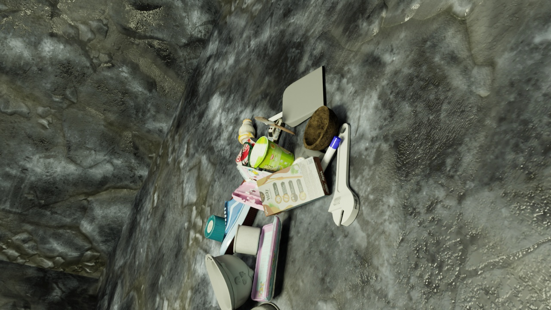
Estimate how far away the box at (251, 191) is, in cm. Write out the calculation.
Edge pixels: (254, 169), (246, 204)
Physical size ≈ 10.5 cm
Size in the image = √((254 − 246)² + (204 − 169)²) = 36 px
Focal length ≈ 390 px
Depth = focal length × physical size ÷ size in the image = 390 × 10.5 ÷ 36 = 113.8 cm
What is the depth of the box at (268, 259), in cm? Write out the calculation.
Edge pixels: (274, 216), (262, 301)
Physical size ≈ 23.4 cm
Size in the image = √((274 − 262)² + (301 − 216)²) = 86 px
Depth = focal length × physical size ÷ size in the image = 390 × 23.4 ÷ 86 = 106.1 cm
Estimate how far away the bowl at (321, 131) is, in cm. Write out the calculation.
Edge pixels: (321, 106), (321, 150)
Physical size ≈ 11.7 cm
Size in the image = 150 − 106 = 44 px
Depth = focal length × physical size ÷ size in the image = 390 × 11.7 ÷ 44 = 103.7 cm
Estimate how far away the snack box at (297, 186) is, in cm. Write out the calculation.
Edge pixels: (260, 198), (324, 174)
Physical size ≈ 17.5 cm
Size in the image = √((324 − 260)² + (198 − 174)²) = 68 px
Depth = focal length × physical size ÷ size in the image = 390 × 17.5 ÷ 68 = 100.4 cm
